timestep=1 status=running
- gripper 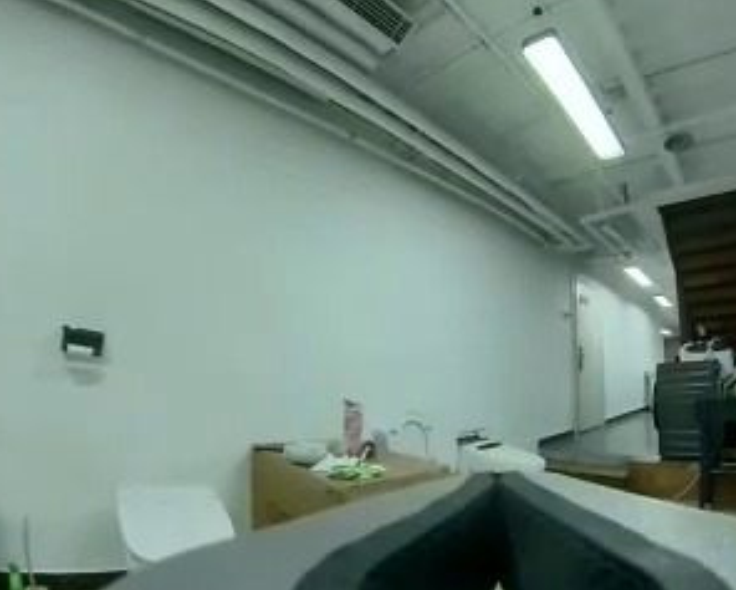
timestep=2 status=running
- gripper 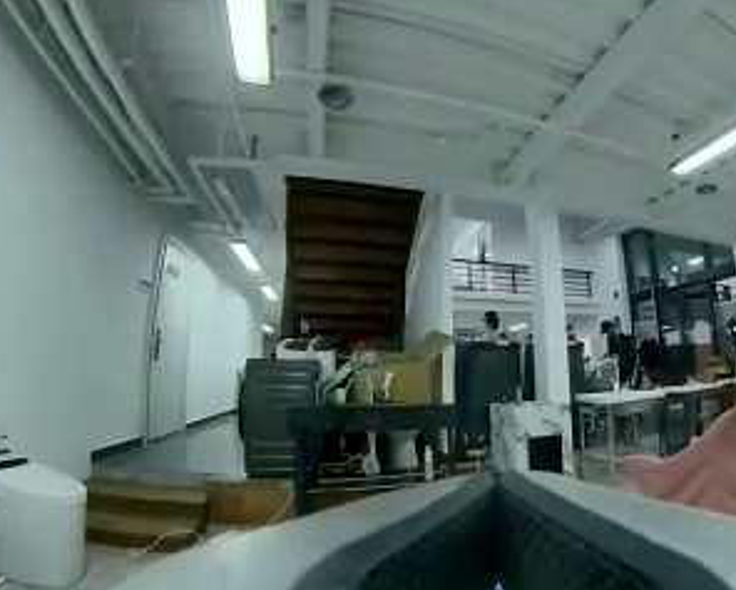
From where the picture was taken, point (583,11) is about 1.50 meters away.
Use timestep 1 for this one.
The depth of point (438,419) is 2.66 meters.
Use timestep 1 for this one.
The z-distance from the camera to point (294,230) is 2.18 meters.
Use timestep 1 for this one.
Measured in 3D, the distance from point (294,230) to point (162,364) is 0.97 meters.
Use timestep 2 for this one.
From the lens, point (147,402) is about 3.73 meters away.
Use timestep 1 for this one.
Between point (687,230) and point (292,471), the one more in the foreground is point (292,471).
